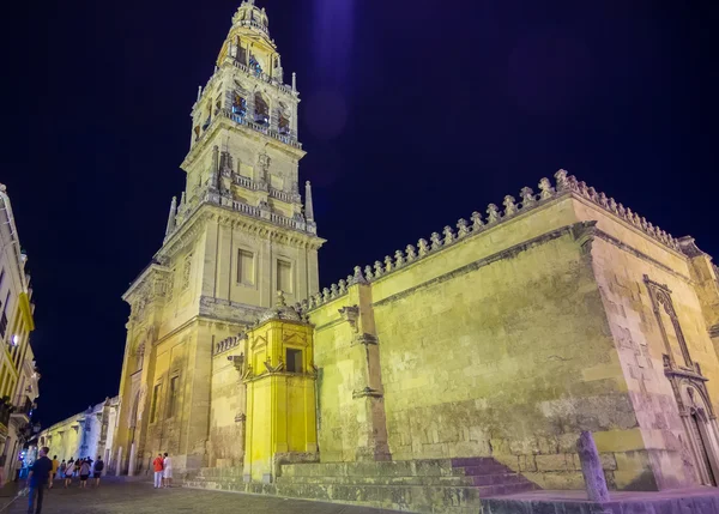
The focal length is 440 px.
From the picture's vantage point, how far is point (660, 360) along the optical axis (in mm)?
10742

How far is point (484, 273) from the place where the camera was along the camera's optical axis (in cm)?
1246

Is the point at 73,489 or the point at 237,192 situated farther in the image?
the point at 237,192

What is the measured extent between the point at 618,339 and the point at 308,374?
33.2 ft

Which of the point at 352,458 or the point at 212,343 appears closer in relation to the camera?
the point at 352,458

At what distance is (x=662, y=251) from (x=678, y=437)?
650 centimetres

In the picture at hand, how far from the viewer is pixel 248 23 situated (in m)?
35.3

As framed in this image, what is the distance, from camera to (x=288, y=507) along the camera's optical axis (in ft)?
31.3

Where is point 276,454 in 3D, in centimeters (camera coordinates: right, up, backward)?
(-258, -612, -1366)

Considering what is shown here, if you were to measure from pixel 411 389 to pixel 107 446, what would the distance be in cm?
2783

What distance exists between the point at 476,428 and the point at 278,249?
17304 millimetres

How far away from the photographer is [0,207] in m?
15.4

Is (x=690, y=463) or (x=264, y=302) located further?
(x=264, y=302)

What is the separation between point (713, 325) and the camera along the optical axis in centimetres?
1424

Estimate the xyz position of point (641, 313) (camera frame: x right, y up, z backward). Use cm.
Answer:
(714, -142, -1116)

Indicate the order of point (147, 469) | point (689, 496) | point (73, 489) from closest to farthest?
1. point (689, 496)
2. point (73, 489)
3. point (147, 469)

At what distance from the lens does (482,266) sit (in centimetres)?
1255

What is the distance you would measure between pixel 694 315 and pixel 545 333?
6.95 metres

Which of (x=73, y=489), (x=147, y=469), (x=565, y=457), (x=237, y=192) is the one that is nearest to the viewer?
(x=565, y=457)

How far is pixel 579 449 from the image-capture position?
21.9 feet

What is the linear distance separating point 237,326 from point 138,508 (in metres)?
12.3

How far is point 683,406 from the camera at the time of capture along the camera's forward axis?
10.5 metres

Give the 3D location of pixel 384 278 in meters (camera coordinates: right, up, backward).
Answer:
(0.86, -0.76, -15.50)
